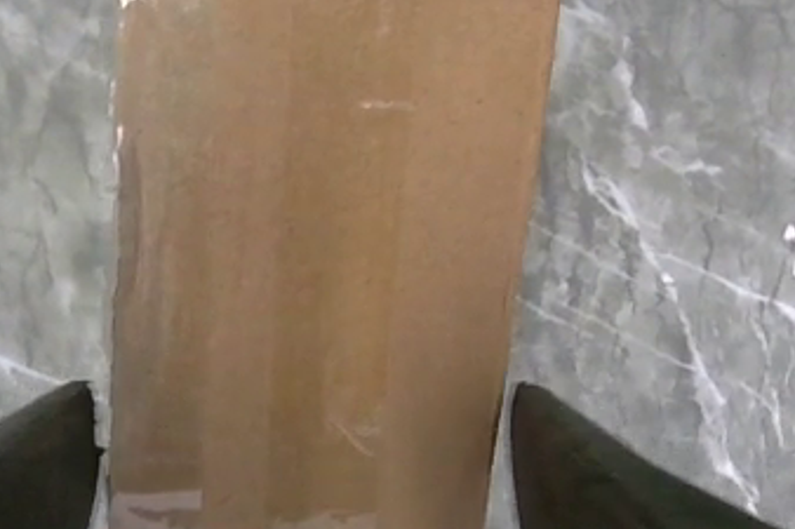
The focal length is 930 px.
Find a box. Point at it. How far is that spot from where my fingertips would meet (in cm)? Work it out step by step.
Where the fingertips would meet: at (299, 405), depth ≈ 14.9 cm
Box: at (332, 50), depth ≈ 12.5 cm
Forward = object depth - fingertip depth = 12.5 - 14.9 = -2.4 cm
Right of the fingertips ≈ 0.5 cm
Down from the fingertips ≈ -5.1 cm
Distance = √(forward² + right² + down²) = √((-2.4)² + 0.5² + (-5.1)²) = 5.7 cm
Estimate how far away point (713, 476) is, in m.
0.268
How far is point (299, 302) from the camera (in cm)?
13.3
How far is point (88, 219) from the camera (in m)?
0.234
